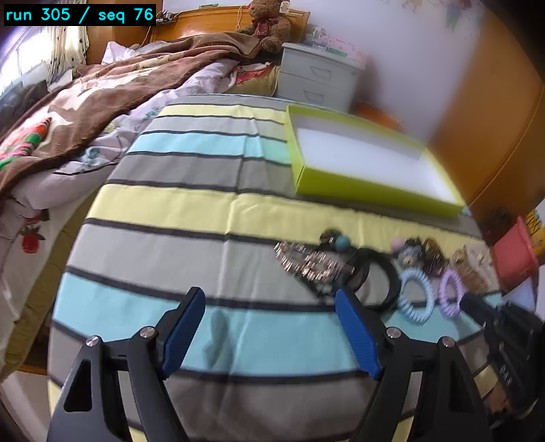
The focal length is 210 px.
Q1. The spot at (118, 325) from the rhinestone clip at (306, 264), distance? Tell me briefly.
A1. I'd say 14.9 centimetres.

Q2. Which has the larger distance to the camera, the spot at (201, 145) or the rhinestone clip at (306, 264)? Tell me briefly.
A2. It's the spot at (201, 145).

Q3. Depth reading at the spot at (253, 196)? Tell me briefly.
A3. It's roughly 18.8 centimetres from the lens.

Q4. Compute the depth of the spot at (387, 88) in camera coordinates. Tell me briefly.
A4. 94.8 centimetres.

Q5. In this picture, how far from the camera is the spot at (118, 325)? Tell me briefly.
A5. The depth is 10.8 centimetres.

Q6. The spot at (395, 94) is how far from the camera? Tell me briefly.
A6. Roughly 94.6 centimetres.

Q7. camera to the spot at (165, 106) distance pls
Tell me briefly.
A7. The depth is 40.2 centimetres.

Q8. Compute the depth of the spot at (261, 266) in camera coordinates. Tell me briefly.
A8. That's 15.2 centimetres.

